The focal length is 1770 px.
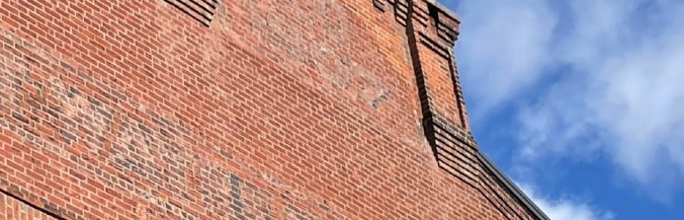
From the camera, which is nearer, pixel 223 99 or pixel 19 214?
pixel 19 214

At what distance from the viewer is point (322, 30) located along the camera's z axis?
19009 millimetres

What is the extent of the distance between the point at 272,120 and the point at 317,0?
2.42 metres

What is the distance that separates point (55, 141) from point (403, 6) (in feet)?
24.1

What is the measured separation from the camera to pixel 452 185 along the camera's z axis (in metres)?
19.7

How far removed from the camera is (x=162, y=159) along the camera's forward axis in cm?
1536

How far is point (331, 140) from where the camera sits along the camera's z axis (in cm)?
1797

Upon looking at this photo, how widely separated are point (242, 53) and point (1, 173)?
14.0 feet

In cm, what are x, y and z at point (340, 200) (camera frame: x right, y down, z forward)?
(-2, 89, 1753)

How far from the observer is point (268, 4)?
60.1ft

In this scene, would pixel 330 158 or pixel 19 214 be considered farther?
pixel 330 158

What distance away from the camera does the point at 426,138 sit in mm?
19818

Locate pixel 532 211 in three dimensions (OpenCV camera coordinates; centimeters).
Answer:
(222, 118, 2065)

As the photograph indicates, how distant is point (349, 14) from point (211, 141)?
4052mm

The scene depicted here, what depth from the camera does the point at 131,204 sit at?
14.7 m

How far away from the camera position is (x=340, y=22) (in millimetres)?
19467

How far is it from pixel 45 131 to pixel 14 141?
41 centimetres

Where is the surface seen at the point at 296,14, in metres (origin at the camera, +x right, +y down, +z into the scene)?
(-0.48, -1.01, 18.71)

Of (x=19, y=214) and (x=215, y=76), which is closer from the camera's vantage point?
(x=19, y=214)

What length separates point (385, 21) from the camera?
67.0ft

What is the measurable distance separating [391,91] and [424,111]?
596 mm
